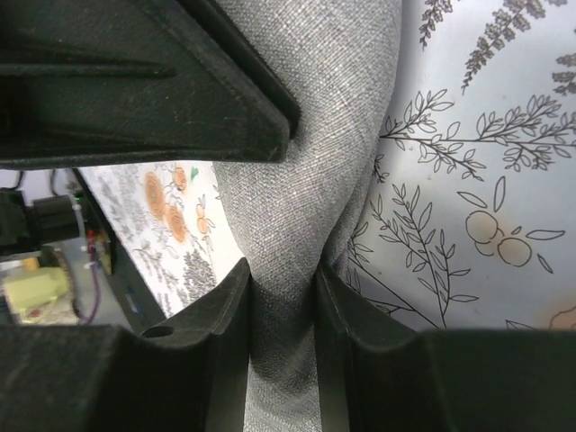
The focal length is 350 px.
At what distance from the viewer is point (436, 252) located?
113 millimetres

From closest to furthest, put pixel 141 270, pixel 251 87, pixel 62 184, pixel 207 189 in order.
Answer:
1. pixel 251 87
2. pixel 207 189
3. pixel 141 270
4. pixel 62 184

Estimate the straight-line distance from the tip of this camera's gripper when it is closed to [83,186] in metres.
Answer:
0.45

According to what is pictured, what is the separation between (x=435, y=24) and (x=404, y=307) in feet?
0.30

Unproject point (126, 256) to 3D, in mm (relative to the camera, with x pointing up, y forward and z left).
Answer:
(-41, 402, 185)

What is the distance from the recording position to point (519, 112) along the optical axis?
3.46 inches

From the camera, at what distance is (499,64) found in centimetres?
8.9

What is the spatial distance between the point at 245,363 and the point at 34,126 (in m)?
0.10

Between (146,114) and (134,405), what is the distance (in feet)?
0.23

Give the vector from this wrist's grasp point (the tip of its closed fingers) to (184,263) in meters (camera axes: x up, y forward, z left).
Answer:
(-0.014, 0.124, 0.079)

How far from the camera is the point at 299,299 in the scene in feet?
0.40

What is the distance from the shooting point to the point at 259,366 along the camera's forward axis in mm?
131

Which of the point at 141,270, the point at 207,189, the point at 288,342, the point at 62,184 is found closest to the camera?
the point at 288,342

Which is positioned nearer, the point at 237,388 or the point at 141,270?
the point at 237,388

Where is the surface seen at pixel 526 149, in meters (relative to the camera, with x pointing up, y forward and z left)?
(0.018, 0.089, -0.060)

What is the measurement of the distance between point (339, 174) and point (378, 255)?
0.136ft

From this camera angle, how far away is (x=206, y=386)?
0.219 feet

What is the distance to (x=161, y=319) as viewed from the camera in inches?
13.81

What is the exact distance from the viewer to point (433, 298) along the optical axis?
0.12 metres

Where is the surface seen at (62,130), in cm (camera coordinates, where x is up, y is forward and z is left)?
(2.4, 9.3, 6.0)

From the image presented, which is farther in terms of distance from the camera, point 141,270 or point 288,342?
point 141,270

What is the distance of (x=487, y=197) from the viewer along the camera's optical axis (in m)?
0.10

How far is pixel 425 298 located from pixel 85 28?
0.401 ft

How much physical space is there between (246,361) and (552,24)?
0.420 feet

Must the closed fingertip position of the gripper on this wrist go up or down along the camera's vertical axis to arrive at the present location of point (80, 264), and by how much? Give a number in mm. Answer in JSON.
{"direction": "down", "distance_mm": 66}

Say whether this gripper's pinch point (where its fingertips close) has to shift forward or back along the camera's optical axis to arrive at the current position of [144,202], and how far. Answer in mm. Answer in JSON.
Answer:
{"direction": "forward", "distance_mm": 162}

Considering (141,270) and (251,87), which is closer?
(251,87)
